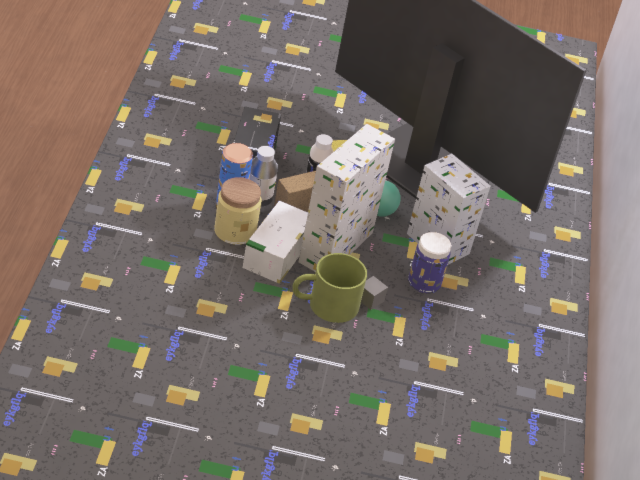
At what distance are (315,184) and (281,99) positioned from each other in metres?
0.508

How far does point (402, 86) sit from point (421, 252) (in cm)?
40.2

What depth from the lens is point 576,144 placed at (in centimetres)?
276.3

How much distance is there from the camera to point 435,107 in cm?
249.8

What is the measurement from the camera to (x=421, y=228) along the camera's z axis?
244.2 centimetres

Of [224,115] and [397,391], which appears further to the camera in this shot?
[224,115]

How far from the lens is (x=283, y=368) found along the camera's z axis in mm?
2197

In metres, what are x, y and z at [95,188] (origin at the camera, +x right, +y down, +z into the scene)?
(-0.405, -0.093, 2.447)

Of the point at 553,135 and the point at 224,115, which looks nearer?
the point at 553,135

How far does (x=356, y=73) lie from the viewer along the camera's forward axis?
8.701ft

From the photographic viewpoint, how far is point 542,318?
2373 millimetres

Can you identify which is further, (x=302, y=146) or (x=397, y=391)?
(x=302, y=146)

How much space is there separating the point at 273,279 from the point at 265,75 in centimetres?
59.8

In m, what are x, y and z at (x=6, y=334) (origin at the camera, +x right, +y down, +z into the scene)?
(-0.775, 0.234, 3.351)

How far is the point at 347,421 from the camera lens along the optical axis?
213.5cm

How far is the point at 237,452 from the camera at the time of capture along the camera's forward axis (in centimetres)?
205.8

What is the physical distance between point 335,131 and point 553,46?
636 mm
